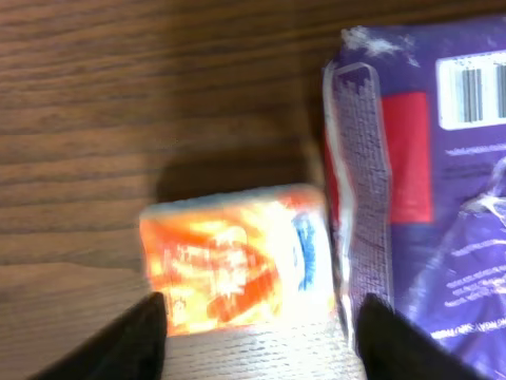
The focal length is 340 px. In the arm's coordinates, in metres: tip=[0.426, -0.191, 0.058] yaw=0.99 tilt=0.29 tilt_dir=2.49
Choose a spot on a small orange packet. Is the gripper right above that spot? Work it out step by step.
Small orange packet: at (237, 260)
Where the gripper would land: (255, 265)
Gap right in the image ≈ -0.007 m
Gap up in the image ≈ 0.001 m
Image right, in the arm's axes = (cos(yaw), sin(yaw)) = (cos(0.99), sin(0.99)) = (0.549, 0.836)
Image up, in the arm's axes = (-sin(yaw), cos(yaw)) = (-0.836, 0.549)
Move = gap right × image right + gap up × image up = -0.007 × (0.549, 0.836) + 0.001 × (-0.836, 0.549) = (-0.005, -0.005) m
New position = tip + move = (0.426, -0.191) + (-0.005, -0.005) = (0.421, -0.196) m
Length of the move = √((-0.005)² + (-0.005)²) = 0.007 m
Lined up (within 0.02 m)? 0.007 < 0.02, so yes
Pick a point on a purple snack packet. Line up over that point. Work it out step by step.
Purple snack packet: at (460, 98)
Where the gripper would land: (255, 265)
Gap right in the image ≈ 0.054 m
Gap up in the image ≈ 0.058 m
Image right, in the arm's axes = (cos(yaw), sin(yaw)) = (cos(0.99), sin(0.99)) = (0.549, 0.836)
Image up, in the arm's axes = (-sin(yaw), cos(yaw)) = (-0.836, 0.549)
Move = gap right × image right + gap up × image up = 0.054 × (0.549, 0.836) + 0.058 × (-0.836, 0.549) = (-0.019, 0.077) m
New position = tip + move = (0.426, -0.191) + (-0.019, 0.077) = (0.407, -0.114) m
Length of the move = √((-0.019)² + 0.077²) = 0.079 m
Lined up already (within 0.02 m)? 0.079 ≥ 0.02, so no
